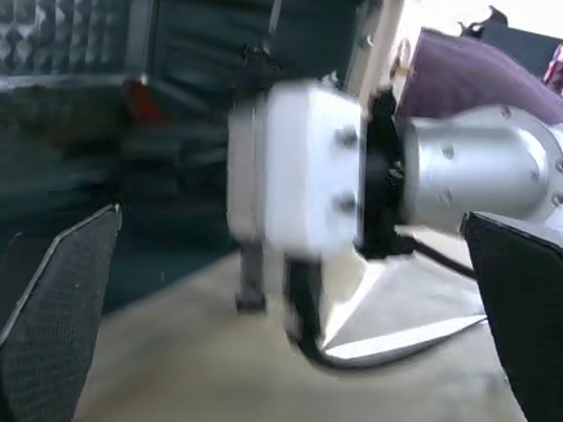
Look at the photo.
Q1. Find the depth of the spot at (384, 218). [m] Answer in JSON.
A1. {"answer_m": 0.208}

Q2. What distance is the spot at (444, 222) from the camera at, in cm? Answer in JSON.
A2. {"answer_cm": 20.8}

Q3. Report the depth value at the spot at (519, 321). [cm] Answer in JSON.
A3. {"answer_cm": 8.3}

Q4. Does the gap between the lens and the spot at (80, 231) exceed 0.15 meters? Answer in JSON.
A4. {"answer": false}

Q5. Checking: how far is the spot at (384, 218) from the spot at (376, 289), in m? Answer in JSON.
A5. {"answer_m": 0.173}

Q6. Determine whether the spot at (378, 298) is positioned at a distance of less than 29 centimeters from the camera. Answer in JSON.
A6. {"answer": false}

